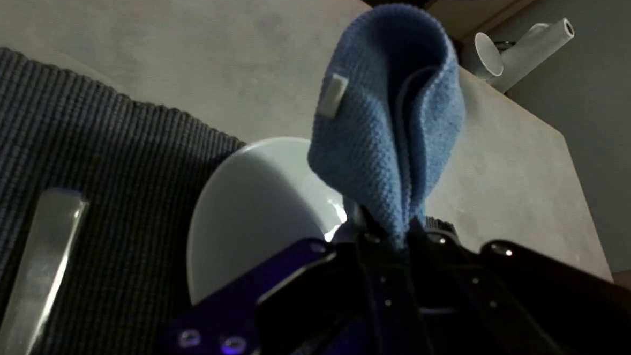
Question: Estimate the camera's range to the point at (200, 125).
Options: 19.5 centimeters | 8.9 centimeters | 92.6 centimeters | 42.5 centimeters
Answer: 19.5 centimeters

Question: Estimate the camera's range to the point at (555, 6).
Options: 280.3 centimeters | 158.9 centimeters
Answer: 158.9 centimeters

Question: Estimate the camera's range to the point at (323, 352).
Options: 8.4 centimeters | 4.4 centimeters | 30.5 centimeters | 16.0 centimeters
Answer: 8.4 centimeters

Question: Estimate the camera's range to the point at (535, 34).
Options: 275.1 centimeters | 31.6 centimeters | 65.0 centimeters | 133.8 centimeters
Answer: 133.8 centimeters

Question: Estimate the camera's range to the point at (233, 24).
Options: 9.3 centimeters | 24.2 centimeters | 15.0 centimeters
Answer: 24.2 centimeters

